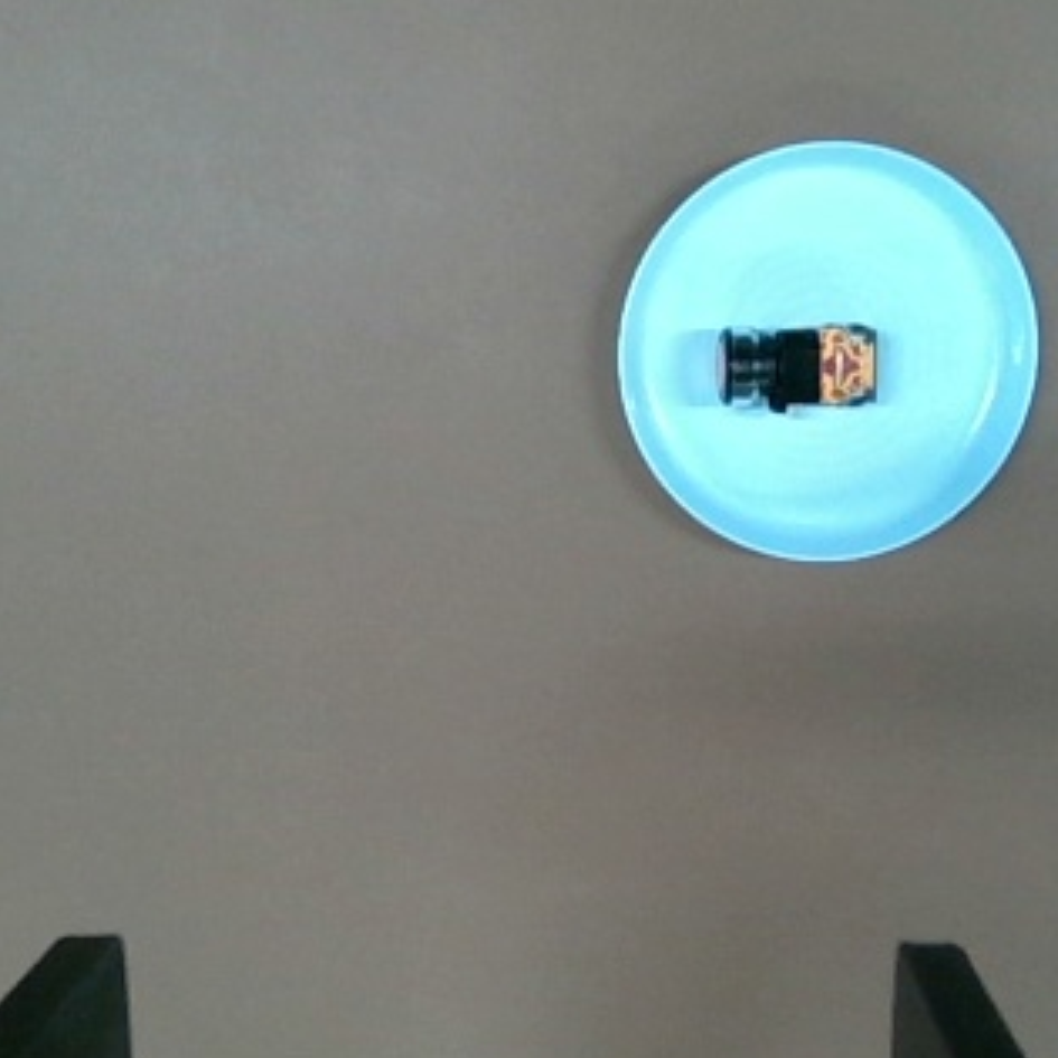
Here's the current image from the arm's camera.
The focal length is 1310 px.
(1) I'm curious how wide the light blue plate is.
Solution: about 185 mm
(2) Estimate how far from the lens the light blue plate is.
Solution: about 582 mm
